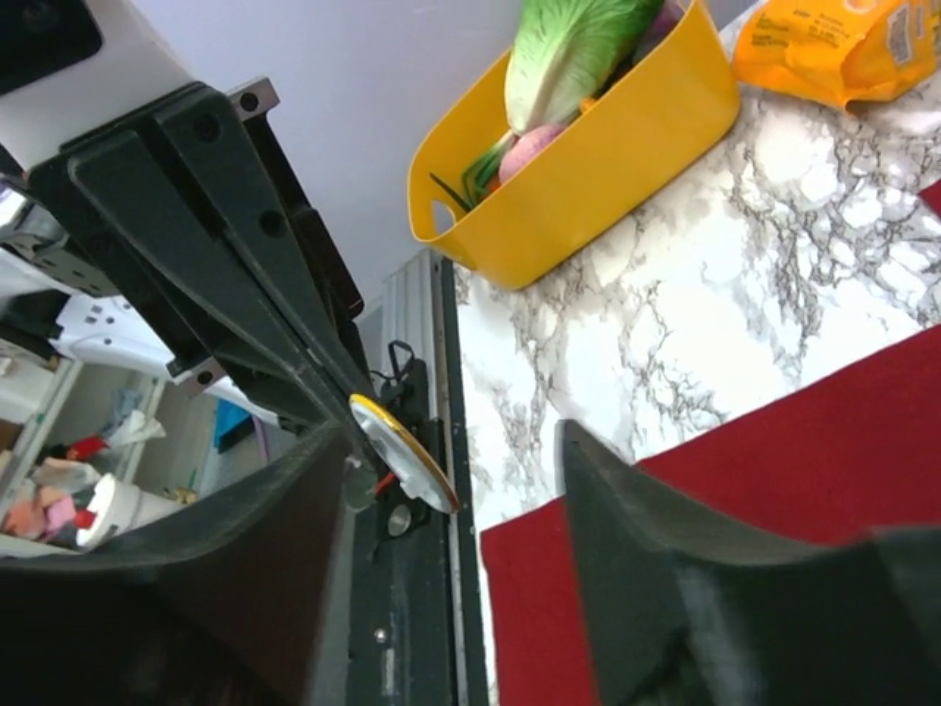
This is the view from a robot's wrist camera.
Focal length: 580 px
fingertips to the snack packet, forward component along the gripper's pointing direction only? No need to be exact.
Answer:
~31 centimeters
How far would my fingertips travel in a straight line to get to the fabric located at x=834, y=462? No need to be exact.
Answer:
~27 centimeters
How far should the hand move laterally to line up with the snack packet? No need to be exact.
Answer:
24 centimeters to the right
